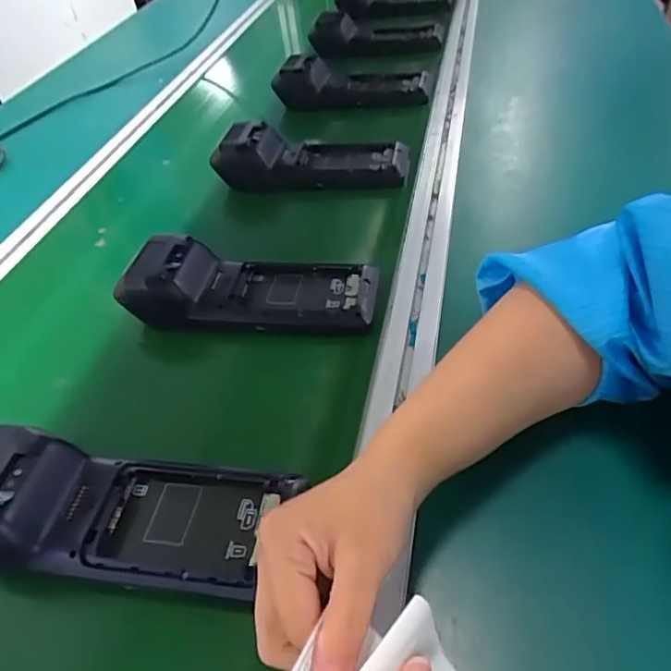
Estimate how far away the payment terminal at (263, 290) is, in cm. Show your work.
Opposite edges: (117, 281), (378, 286)
True size ≈ 23.0 cm
Size in the image = √((378 - 117)² + (286 - 281)²) = 261 px
Focal length ≈ 550 px
Depth = focal length · true size / size in the image = 550 · 23.0 / 261 = 48.5 cm
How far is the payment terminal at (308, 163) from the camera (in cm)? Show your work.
Opposite edges: (210, 156), (409, 156)
True size ≈ 23.2 cm
Size in the image = 409 - 210 = 199 px
Depth = focal length · true size / size in the image = 550 · 23.2 / 199 = 64.1 cm
